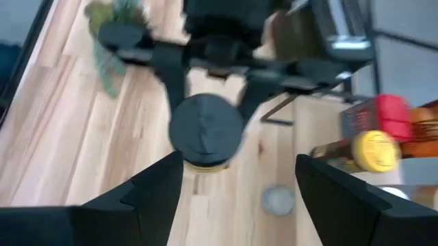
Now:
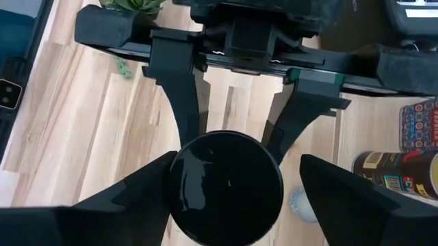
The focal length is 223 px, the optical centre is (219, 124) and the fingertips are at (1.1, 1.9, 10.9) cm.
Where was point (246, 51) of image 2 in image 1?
[219, 56]
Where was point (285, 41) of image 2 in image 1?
[244, 50]
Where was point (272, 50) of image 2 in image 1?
[235, 56]
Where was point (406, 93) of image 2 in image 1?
[323, 86]
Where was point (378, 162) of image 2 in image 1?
[324, 151]
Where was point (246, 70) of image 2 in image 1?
[218, 70]
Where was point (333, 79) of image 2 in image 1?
[275, 76]
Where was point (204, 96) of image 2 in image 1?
[188, 87]
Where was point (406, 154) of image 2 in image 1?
[341, 141]
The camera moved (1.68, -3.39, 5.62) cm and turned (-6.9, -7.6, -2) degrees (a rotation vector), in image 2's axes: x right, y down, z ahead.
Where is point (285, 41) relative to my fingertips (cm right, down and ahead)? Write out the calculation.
In image 1: (244, 50)
Lens distortion: small, but there's too little parallax to triangulate reliably
Depth by eye ≈ 10.5 cm
Right of the camera = (x - centre x) × depth / focal length = (285 - 219) × 10.5 / 223 = 3.1 cm
Down from the camera = (y - centre y) × depth / focal length = (41 - 124) × 10.5 / 223 = -3.9 cm
From the fingertips = (right, down, depth) - fingertips = (3.1, -3.9, 10.5) - (1.1, 1.9, 10.9) = (2.0, -5.8, -0.4) cm
Between the fingers? no
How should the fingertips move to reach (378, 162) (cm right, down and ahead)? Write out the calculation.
In image 1: (324, 151)
Lens distortion: small
With the camera's turn undone = (324, 151) rotated by (6.9, 7.6, 2) degrees = (361, 129)
Disparity in y = 129 - 162 = -33 px
Pixels from centre = 129 - 124 = 5 px
Depth = (focal length × move down - pixels from centre × move ahead) / disparity = (223 × (-3.39) - 5 × 5.62) / (-33) = (-755.97 - 28.1) / (-33) = -784.07 / (-33) = 23.8 cm
Right of the camera = (x - centre x) × depth / focal length = (378 - 219) × 23.8 / 223 = 17.0 cm
Down from the camera = (y - centre y) × depth / focal length = (162 - 124) × 23.8 / 223 = 4.1 cm
From the fingertips = (right, down, depth) - fingertips = (17.0, 4.1, 23.8) - (1.1, 1.9, 10.9) = (15.9, 2.2, 12.9) cm
Between the fingers? no
